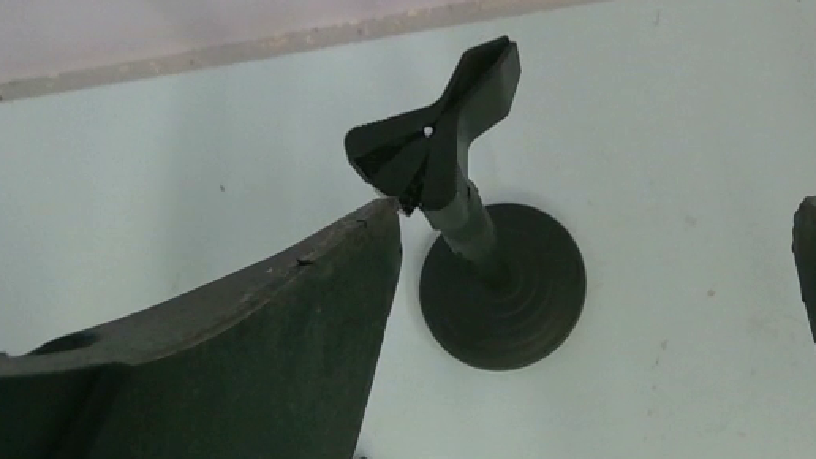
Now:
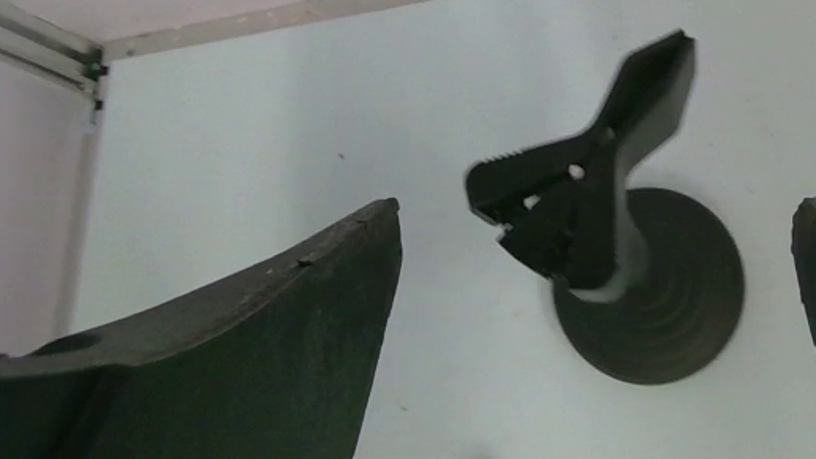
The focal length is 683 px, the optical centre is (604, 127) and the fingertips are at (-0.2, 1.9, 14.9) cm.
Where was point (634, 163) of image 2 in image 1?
[475, 138]
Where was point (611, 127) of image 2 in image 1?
[452, 100]
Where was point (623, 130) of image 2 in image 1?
[460, 103]
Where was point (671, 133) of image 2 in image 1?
[503, 117]
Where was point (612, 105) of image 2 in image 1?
[455, 86]
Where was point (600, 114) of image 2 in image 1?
[446, 92]
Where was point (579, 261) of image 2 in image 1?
[429, 200]
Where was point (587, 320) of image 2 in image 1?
[446, 312]
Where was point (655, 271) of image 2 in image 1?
[507, 267]
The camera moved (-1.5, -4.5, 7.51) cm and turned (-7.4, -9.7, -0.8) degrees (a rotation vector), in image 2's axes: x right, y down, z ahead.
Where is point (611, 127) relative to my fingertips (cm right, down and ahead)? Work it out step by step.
Match in image 1: (452, 100)
Lens distortion: small
Without the rotation = (452, 100) rotated by (7.4, 9.7, 0.8) degrees = (570, 11)
Parallax in y = 11 − 127 = -116 px
Pixels from centre = 11 − 127 = -116 px
Depth = (focal length × move down − pixels from centre × move ahead) / parallax = (683 × (-4.5) − (-116) × 7.51) / (-116) = (-3073.5 − (-871.16)) / (-116) = -2202.34 / (-116) = 19.0 cm
Right of the camera = (x − centre x) × depth / focal length = (611 − 604) × 19.0 / 683 = 0.2 cm
Down from the camera = (y − centre y) × depth / focal length = (127 − 127) × 19.0 / 683 = 0.0 cm
From the fingertips = (right, down, depth) − fingertips = (0.2, 0.0, 19.0) − (-0.2, 1.9, 14.9) = (0.4, -1.9, 4.1) cm
If I closed now, would that point be between the fingertips? no
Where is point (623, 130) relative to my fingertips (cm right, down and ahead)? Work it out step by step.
Match in image 1: (460, 103)
Lens distortion: small
Without the rotation = (460, 103) rotated by (7.4, 9.7, 0.8) degrees = (578, 14)
Parallax in y = 14 − 130 = -116 px
Pixels from centre = 14 − 127 = -113 px
Depth = (focal length × move down − pixels from centre × move ahead) / parallax = (683 × (-4.5) − (-113) × 7.51) / (-116) = (-3073.5 − (-848.63)) / (-116) = -2224.87 / (-116) = 19.2 cm
Right of the camera = (x − centre x) × depth / focal length = (623 − 604) × 19.2 / 683 = 0.5 cm
Down from the camera = (y − centre y) × depth / focal length = (130 − 127) × 19.2 / 683 = 0.1 cm
From the fingertips = (right, down, depth) − fingertips = (0.5, 0.1, 19.2) − (-0.2, 1.9, 14.9) = (0.7, -1.8, 4.3) cm
If I closed now, would that point be between the fingertips? no
